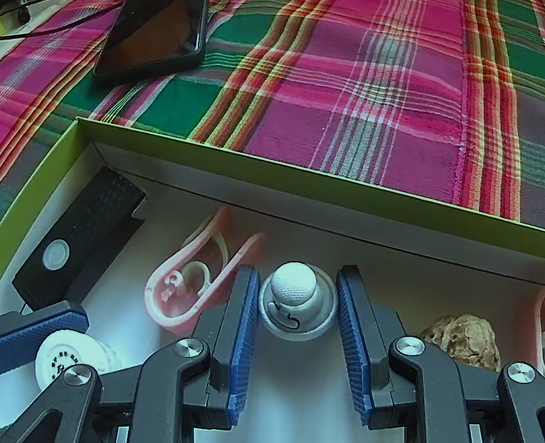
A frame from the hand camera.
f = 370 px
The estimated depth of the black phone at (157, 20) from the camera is 227 mm.
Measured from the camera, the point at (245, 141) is 171 mm away.
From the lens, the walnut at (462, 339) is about 93 mm away.
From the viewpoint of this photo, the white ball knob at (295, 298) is 101 mm away.
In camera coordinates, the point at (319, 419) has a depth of 110 mm.
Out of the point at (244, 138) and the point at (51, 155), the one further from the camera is the point at (244, 138).
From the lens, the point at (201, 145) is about 126 mm away.
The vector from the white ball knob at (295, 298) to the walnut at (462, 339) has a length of 51 mm.
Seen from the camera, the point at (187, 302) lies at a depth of 122 mm.
